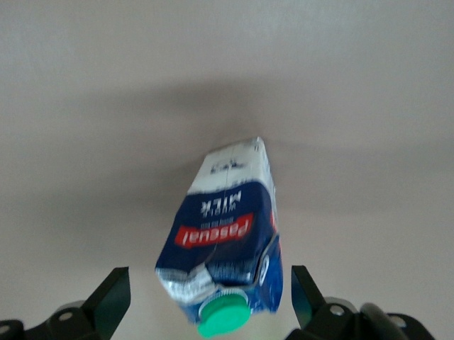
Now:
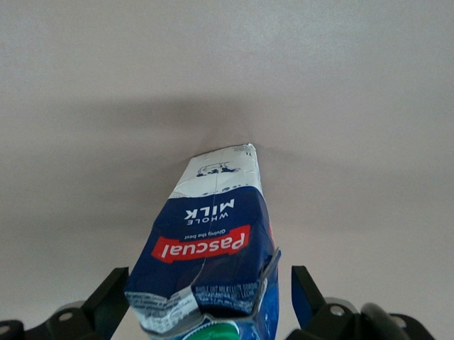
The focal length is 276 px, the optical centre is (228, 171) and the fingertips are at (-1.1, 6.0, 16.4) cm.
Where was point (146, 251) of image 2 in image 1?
[170, 238]
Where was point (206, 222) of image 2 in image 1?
[218, 214]
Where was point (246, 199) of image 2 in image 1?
[251, 191]
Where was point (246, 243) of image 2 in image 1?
[249, 229]
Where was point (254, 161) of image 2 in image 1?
[261, 155]
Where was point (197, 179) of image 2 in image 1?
[211, 174]
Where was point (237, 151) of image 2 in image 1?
[246, 146]
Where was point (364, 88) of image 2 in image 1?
[364, 77]
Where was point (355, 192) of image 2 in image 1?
[361, 177]
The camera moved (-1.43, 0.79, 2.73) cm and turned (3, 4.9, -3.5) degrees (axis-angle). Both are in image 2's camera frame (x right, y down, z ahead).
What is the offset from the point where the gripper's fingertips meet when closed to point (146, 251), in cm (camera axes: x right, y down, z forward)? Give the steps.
In image 1: (170, 238)
Lens distortion: small
With the camera's turn undone = (170, 238) rotated by (-3, -4.9, 3.5) degrees = (139, 251)
Parallax in x = 139 - 146 = -7 px, too small to triangulate
Depth: about 15.4 cm
Right of the camera = (x - centre x) * depth / focal length = (146 - 228) * 15.4 / 276 = -4.6 cm
Down from the camera = (y - centre y) * depth / focal length = (251 - 171) * 15.4 / 276 = 4.5 cm
From the fingertips = (right, down, depth) - fingertips = (-4.6, 4.5, 15.4) - (-1.1, 6.0, 16.4) = (-3.5, -1.5, -1.0) cm
Is that point where the fingertips would close? maybe
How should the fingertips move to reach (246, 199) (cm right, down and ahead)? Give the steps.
In image 1: (251, 191)
Lens distortion: small
With the camera's turn undone = (251, 191) rotated by (-3, -4.9, 3.5) degrees = (226, 206)
Parallax in x = 226 - 246 = -20 px
Pixels from centre = 226 - 228 = -2 px
Depth = (focal length * move right - pixels from centre * move ahead) / parallax = (276 * (-1.43) - (-2) * 2.73) / (-20) = (-394.68 - (-5.46)) / (-20) = -389.22 / (-20) = 19.5 cm
Right of the camera = (x - centre x) * depth / focal length = (246 - 228) * 19.5 / 276 = 1.3 cm
Down from the camera = (y - centre y) * depth / focal length = (199 - 171) * 19.5 / 276 = 2.0 cm
From the fingertips = (right, down, depth) - fingertips = (1.3, 2.0, 19.5) - (-1.1, 6.0, 16.4) = (2.4, -4.0, 3.1) cm
Is that point where the fingertips would close? no
